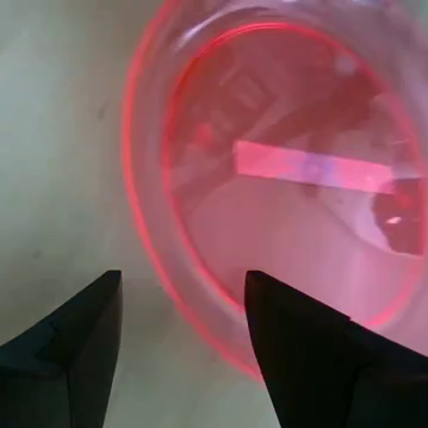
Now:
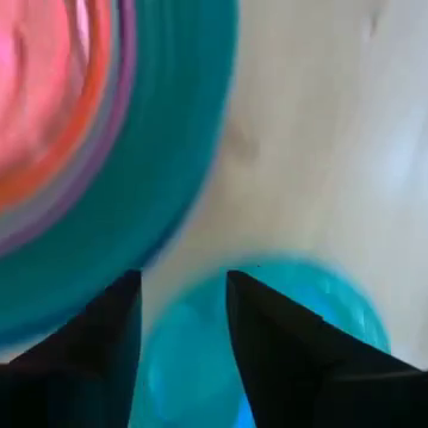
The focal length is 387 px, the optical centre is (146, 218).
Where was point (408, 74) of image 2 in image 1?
out of view
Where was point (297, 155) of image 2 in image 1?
out of view
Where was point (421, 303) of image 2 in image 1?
out of view
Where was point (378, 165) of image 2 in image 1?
out of view
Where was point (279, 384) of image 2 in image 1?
on the gripper
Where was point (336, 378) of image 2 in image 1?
on the gripper
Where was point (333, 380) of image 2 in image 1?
on the gripper
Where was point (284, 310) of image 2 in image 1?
on the gripper
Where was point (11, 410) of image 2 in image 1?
on the gripper
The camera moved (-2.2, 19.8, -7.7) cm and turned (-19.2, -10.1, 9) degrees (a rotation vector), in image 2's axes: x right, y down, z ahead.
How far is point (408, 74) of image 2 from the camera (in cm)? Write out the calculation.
Same point in image 1: out of view, so can't triangulate
Depth by eye ≈ 22.2 cm
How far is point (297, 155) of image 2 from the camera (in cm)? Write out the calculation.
Same point in image 1: out of view, so can't triangulate
Depth by eye ≈ 21.7 cm
